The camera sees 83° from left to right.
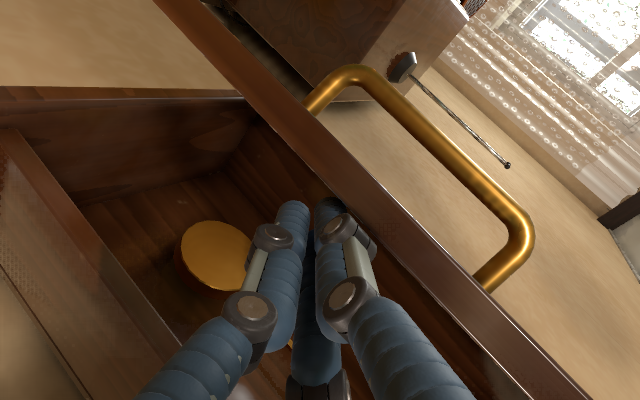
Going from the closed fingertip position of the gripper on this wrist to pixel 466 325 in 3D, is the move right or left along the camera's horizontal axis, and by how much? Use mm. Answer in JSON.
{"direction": "right", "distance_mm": 56}

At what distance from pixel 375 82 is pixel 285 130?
0.157 ft

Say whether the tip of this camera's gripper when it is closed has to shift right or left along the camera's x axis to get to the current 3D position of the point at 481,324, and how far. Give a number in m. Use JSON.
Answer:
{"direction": "right", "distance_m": 0.061}

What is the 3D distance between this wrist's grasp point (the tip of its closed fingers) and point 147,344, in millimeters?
116

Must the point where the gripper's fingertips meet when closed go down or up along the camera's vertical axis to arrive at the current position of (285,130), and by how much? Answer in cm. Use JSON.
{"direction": "up", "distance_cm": 4.4}

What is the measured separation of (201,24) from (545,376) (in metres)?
0.195

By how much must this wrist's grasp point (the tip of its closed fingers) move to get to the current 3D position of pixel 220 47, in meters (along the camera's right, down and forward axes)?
(-0.041, -0.082, -0.008)

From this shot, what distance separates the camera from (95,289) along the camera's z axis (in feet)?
0.691

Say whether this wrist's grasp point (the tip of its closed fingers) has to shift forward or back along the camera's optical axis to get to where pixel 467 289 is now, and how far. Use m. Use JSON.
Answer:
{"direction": "back", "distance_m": 0.033}

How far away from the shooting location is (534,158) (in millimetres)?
2977

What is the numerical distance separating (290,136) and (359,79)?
4.5cm

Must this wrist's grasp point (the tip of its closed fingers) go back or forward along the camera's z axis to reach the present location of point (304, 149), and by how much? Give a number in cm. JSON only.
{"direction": "back", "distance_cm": 1.8}

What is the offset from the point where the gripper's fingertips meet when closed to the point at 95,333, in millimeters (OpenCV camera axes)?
(-137, 68, 58)

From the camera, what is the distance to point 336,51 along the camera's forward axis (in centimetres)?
76.9

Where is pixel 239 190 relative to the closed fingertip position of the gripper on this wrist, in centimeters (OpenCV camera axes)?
(-10.9, -2.8, 33.1)

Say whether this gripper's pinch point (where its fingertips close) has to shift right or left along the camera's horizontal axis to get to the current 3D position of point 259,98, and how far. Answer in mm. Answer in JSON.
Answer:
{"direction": "left", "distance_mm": 23}

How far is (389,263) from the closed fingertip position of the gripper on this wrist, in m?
0.265

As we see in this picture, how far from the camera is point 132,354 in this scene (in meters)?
0.208

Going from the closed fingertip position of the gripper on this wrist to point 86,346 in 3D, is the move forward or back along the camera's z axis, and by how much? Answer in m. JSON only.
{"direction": "forward", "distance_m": 0.069}

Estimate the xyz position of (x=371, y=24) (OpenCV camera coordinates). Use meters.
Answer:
(0.103, -0.350, 0.720)
